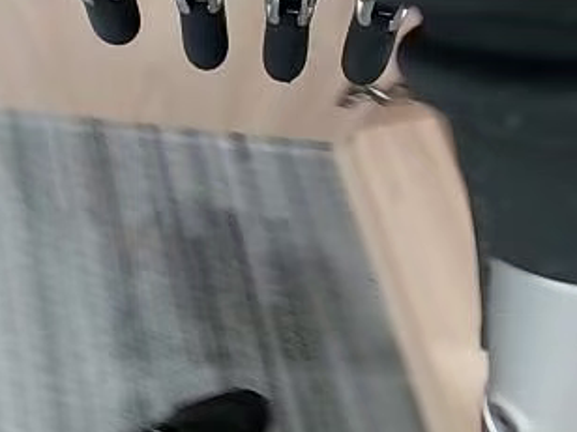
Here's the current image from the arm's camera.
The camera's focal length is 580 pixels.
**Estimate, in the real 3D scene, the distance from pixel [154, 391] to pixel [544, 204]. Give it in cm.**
58.0 cm

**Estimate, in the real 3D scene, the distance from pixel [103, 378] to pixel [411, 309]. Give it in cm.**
32.8 cm

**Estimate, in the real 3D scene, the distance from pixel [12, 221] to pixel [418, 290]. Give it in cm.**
44.1 cm

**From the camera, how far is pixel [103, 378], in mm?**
583 mm

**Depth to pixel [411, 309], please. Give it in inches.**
25.2 in

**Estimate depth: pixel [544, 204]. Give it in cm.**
6.5 cm

